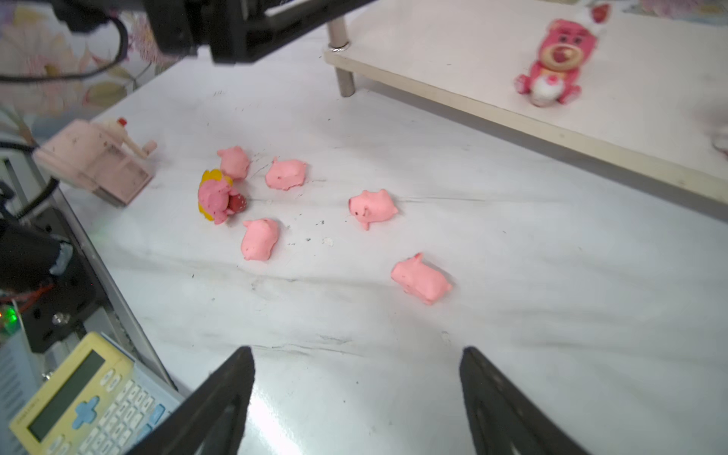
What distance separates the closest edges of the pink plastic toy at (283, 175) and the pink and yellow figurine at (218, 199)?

32 millimeters

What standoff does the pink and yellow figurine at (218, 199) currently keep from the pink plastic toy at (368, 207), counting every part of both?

128 millimeters

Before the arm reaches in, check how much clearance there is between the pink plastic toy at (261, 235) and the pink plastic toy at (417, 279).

127 millimeters

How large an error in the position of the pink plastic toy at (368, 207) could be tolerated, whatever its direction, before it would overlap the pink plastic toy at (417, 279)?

51 millimeters

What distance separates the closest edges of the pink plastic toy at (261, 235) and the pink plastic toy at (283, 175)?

45 millimeters

